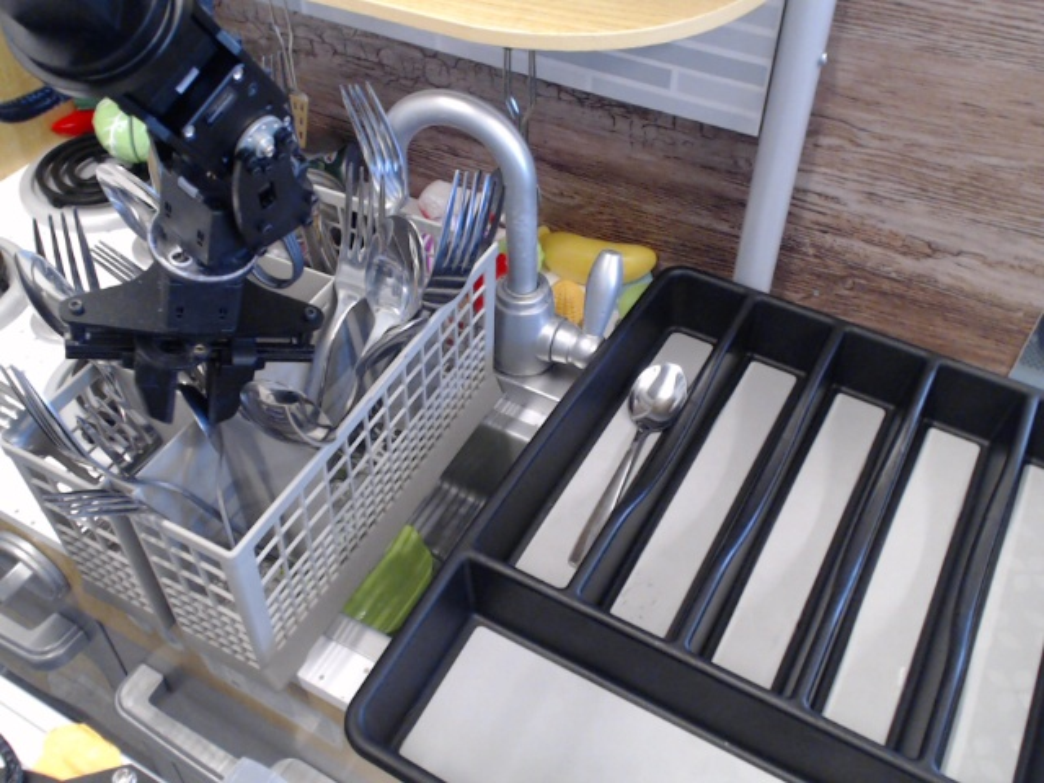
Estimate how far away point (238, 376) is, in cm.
42.6
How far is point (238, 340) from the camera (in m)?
0.420
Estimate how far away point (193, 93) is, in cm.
28.6
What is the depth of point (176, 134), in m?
0.287
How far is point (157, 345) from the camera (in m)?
0.409
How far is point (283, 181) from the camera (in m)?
0.343
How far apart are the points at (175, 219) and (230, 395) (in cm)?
10.4
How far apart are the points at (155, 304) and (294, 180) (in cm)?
9.6
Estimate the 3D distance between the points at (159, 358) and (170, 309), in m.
0.031
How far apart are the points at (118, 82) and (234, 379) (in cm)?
20.0
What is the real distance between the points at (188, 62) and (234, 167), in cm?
4.5
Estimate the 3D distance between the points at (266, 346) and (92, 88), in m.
0.195
